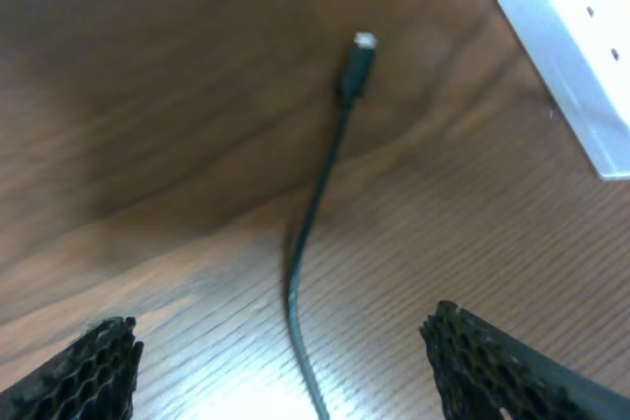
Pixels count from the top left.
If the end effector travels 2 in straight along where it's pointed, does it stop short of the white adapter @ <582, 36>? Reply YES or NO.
YES.
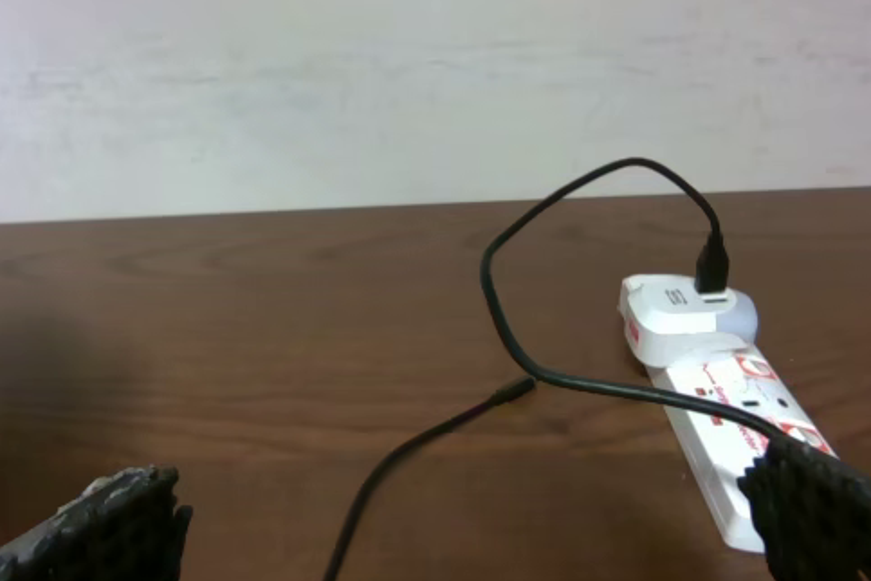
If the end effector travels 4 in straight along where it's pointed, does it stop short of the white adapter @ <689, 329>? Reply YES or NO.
YES.
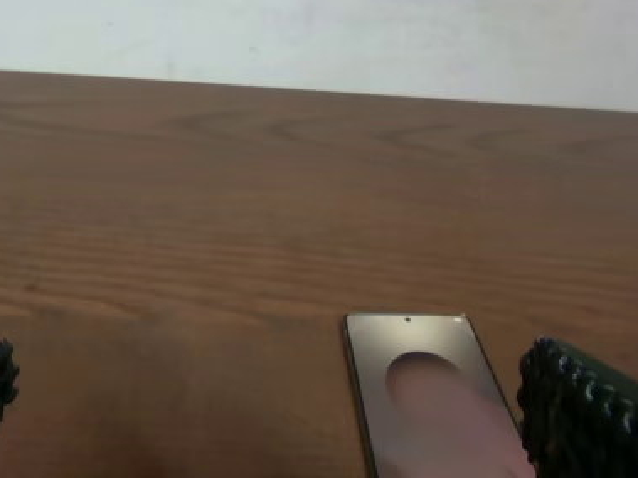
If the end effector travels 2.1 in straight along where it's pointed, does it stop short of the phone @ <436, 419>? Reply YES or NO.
YES.
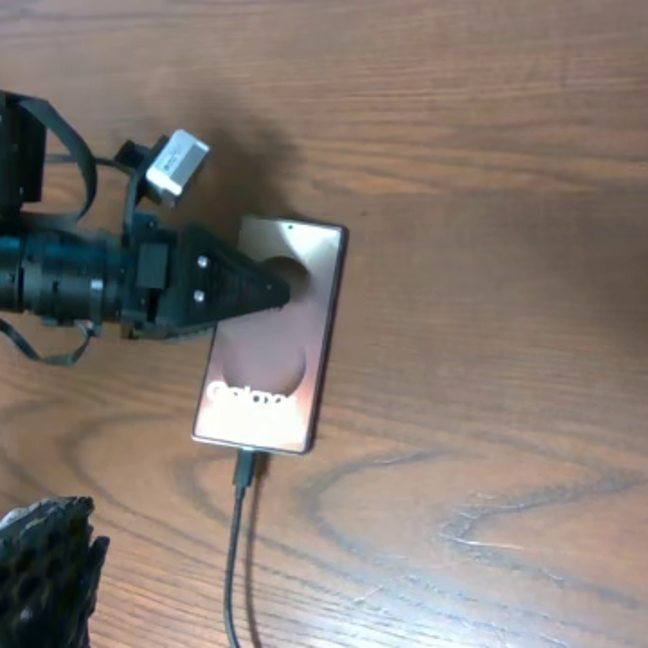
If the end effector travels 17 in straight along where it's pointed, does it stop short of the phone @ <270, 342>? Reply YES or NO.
NO.
